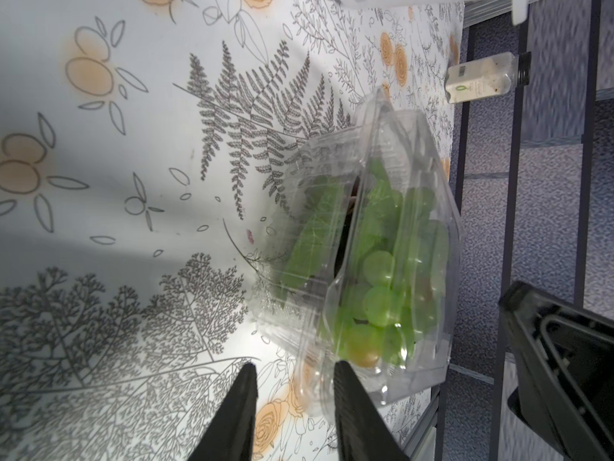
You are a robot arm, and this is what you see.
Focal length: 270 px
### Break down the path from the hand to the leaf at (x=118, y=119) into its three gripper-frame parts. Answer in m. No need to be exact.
left: 0.06 meters, up: 0.08 meters and forward: 0.04 meters

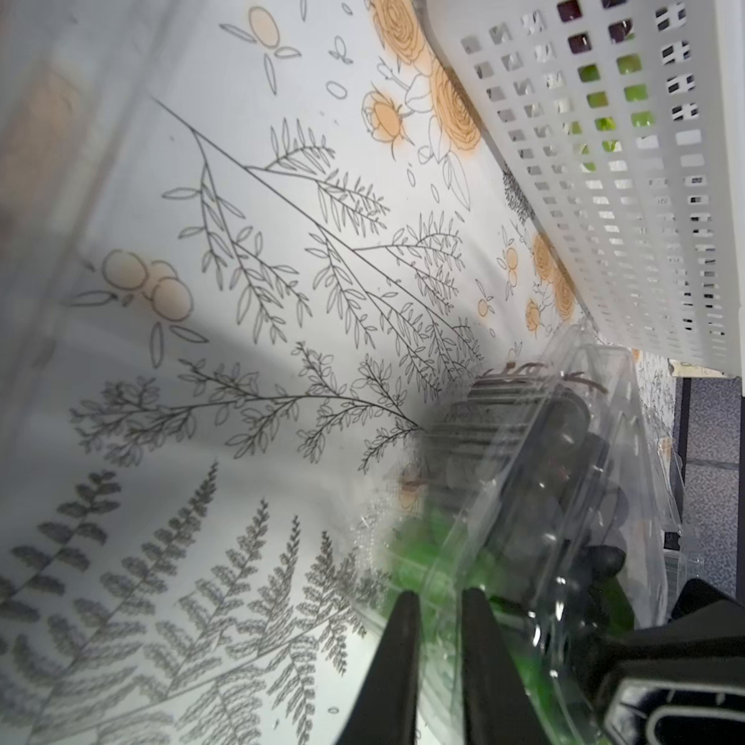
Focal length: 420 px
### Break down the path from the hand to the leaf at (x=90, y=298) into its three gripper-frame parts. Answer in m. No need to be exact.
left: 0.07 meters, up: 0.06 meters and forward: 0.02 meters

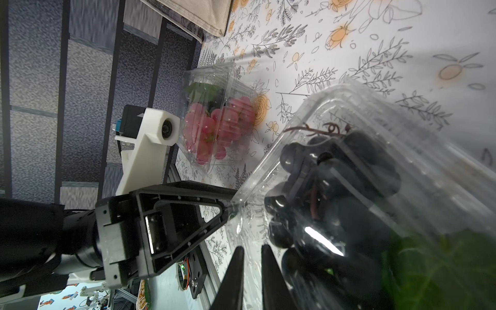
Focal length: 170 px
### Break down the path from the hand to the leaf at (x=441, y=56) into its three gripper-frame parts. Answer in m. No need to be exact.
right: 0.11 meters, up: 0.09 meters and forward: 0.06 meters

